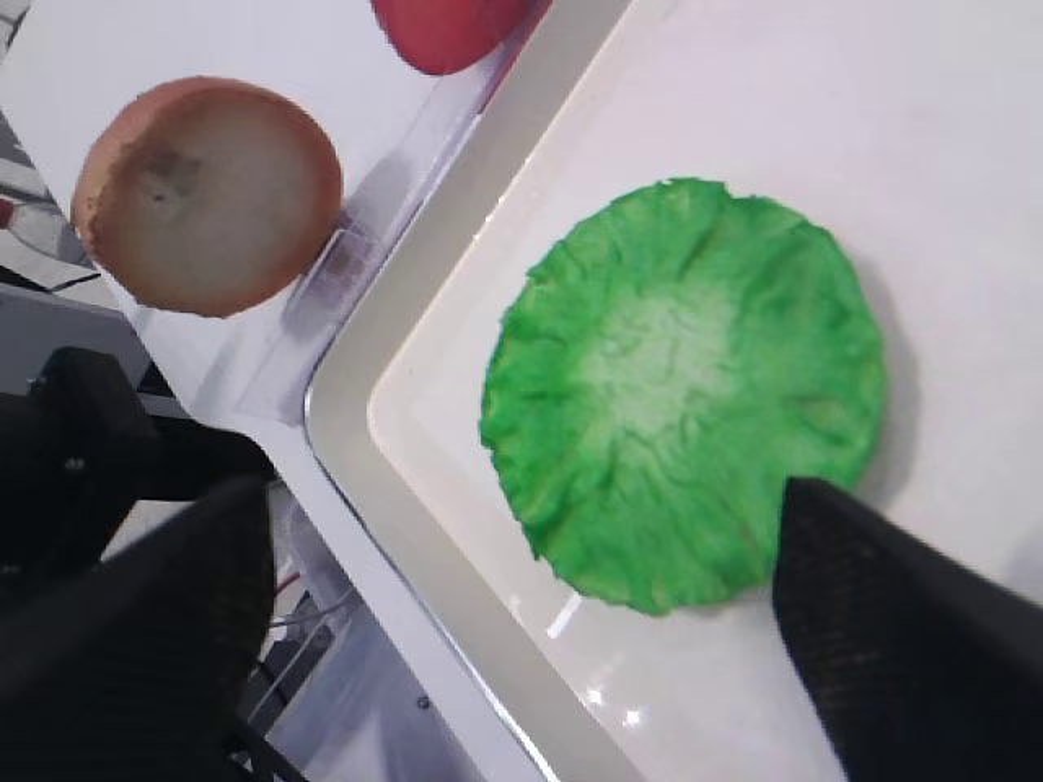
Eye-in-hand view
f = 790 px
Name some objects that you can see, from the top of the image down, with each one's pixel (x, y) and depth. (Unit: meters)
white tray: [910, 131]; 0.222 m
brown toy bread slice: [202, 196]; 0.296 m
green toy lettuce: [655, 386]; 0.225 m

